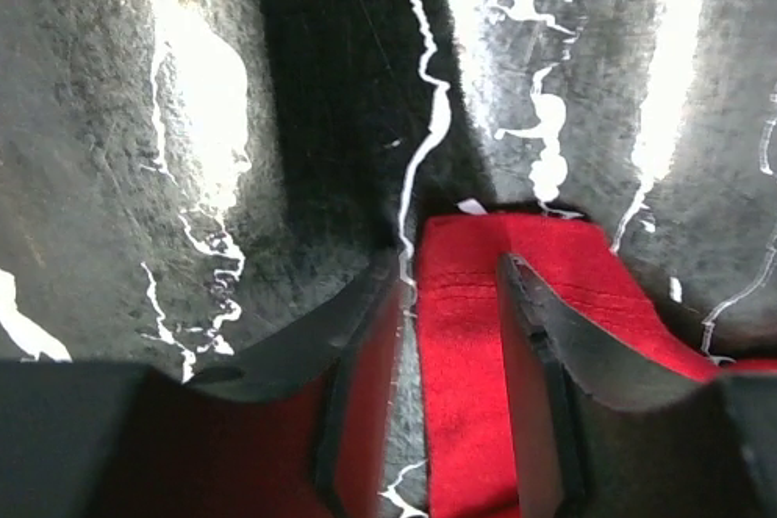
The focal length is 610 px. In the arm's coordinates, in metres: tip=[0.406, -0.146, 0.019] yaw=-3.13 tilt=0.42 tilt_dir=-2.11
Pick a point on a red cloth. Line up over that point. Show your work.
Red cloth: pixel (472, 470)
Going straight down, the gripper lands at: (447, 264)
Gap right in the picture ≈ 0.009 m
Gap up in the picture ≈ -0.083 m
Picture right, in the arm's axes = (cos(yaw), sin(yaw)) = (cos(-3.13), sin(-3.13)) = (-1.000, -0.012)
Picture up, in the arm's axes = (-sin(yaw), cos(yaw)) = (0.012, -1.000)
Move = gap right × picture right + gap up × picture up = 0.009 × (-1.000, -0.012) + (-0.083) × (0.012, -1.000) = (-0.010, 0.083) m
New position = tip + move = (0.406, -0.146) + (-0.010, 0.083) = (0.396, -0.063) m
Distance to move = √((-0.010)² + 0.083²) = 0.084 m
Lined up already (within 0.02 m)? 0.084 ≥ 0.02, so no
